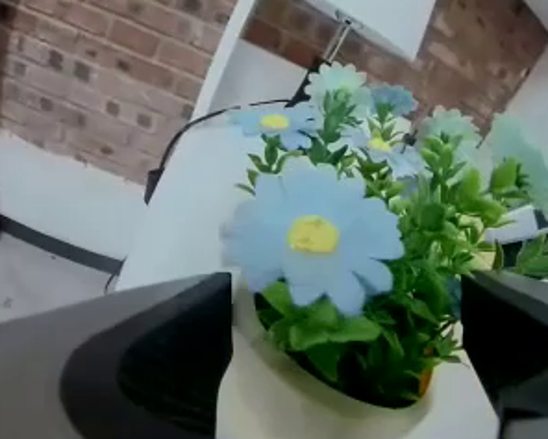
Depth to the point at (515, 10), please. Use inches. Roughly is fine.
The range from the camera to the point at (515, 10) is 16 in.

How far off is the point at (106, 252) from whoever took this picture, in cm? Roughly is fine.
The range from the camera to the point at (106, 252) is 90 cm.

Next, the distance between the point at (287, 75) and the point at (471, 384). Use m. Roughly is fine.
The Euclidean distance from the point at (287, 75) to the point at (471, 384) measures 0.55 m.

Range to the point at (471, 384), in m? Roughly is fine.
The point at (471, 384) sits 0.21 m from the camera.

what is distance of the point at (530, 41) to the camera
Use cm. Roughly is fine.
From the lens, the point at (530, 41) is about 46 cm away.

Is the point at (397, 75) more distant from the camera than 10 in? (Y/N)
Y

